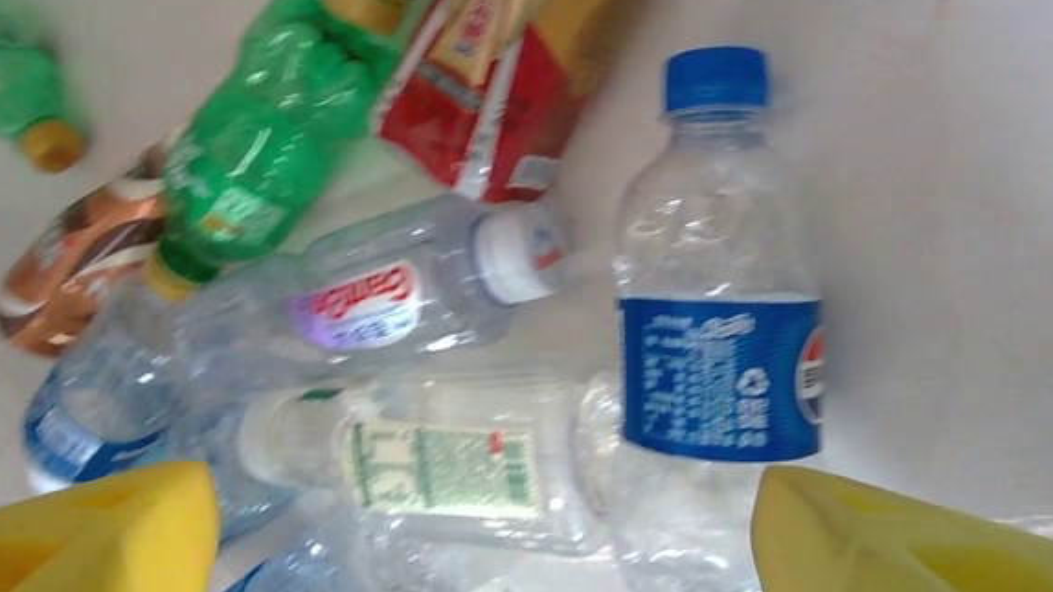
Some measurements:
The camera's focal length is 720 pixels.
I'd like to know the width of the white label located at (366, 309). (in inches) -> It's about 1.0in across.
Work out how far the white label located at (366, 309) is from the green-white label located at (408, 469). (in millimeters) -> 55mm
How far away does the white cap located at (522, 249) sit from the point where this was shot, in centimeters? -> It's about 23.0cm away.
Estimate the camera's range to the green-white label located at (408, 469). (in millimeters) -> Maybe 237mm.
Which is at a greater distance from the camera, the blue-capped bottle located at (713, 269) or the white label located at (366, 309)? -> The white label.
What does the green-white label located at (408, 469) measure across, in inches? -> Just about 1.1in.
